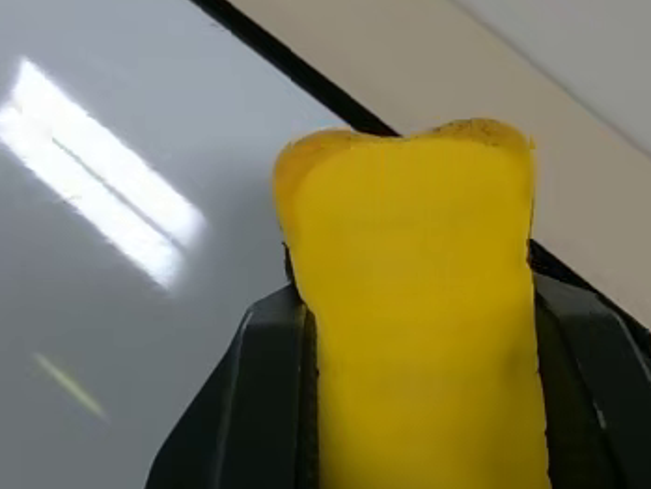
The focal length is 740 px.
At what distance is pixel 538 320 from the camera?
8.6 cm

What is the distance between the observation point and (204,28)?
5.42 inches

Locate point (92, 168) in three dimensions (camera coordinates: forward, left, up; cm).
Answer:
(13.1, 4.1, 1.3)

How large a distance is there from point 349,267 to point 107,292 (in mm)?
57

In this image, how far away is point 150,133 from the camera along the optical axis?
0.437 feet

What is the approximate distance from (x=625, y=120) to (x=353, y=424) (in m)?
0.124

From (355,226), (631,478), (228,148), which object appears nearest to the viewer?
(631,478)

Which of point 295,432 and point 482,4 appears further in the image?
point 482,4

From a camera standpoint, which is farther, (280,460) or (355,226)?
(355,226)

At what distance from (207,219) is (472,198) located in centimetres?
5.6

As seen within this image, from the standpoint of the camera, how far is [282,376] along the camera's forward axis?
7.5cm

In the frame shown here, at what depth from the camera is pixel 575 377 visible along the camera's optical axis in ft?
0.244

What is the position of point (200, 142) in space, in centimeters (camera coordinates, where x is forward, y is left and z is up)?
(13.3, 2.3, 1.8)

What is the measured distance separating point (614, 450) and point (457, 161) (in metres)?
0.040

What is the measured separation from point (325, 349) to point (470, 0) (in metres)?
0.117

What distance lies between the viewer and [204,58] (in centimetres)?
13.6

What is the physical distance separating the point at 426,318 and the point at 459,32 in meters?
0.108

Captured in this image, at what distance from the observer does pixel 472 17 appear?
173mm

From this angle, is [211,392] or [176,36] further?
[176,36]

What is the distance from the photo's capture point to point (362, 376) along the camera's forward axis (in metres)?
0.081

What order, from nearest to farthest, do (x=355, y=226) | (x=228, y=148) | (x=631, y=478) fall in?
(x=631, y=478) < (x=355, y=226) < (x=228, y=148)

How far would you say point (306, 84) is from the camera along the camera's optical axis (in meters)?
0.139

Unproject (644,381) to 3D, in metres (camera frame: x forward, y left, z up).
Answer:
(0.072, -0.032, -0.014)
